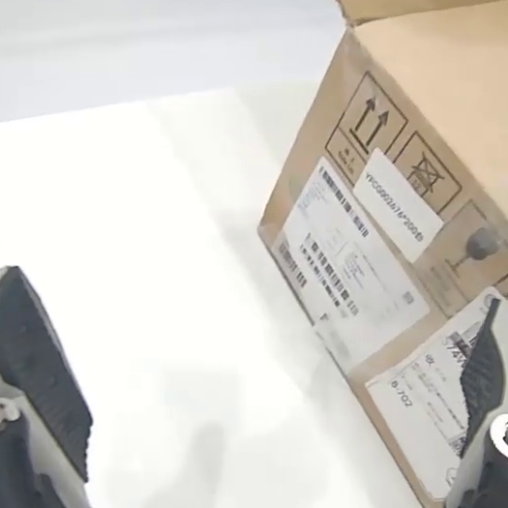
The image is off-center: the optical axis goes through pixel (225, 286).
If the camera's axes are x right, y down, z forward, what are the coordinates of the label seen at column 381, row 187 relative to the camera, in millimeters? [56, -44, 218]
